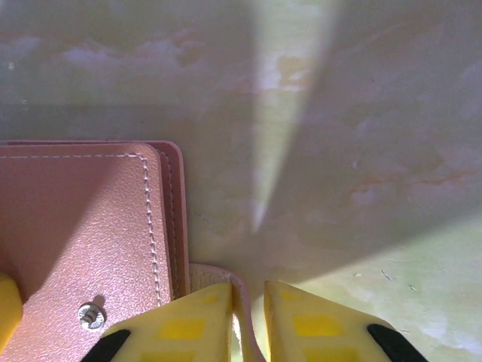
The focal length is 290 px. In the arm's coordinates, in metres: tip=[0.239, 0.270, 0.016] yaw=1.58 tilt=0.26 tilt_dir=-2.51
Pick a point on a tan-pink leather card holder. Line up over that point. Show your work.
Tan-pink leather card holder: at (93, 213)
Where the gripper would land: (248, 296)
Error right in the image ≈ -0.040 m
Error up in the image ≈ 0.031 m
Image right, in the arm's axes = (cos(yaw), sin(yaw)) = (cos(1.58), sin(1.58)) = (-0.009, 1.000)
Image up, in the arm's axes = (-sin(yaw), cos(yaw)) = (-1.000, -0.009)
Move = error right × image right + error up × image up = -0.040 × (-0.009, 1.000) + 0.031 × (-1.000, -0.009) = (-0.031, -0.040) m
Target = tip + move = (0.239, 0.270) + (-0.031, -0.040) = (0.208, 0.230) m
Distance to move = √((-0.031)² + (-0.040)²) = 0.051 m
Lined up to begin with (within 0.02 m)? 0.051 ≥ 0.02, so no
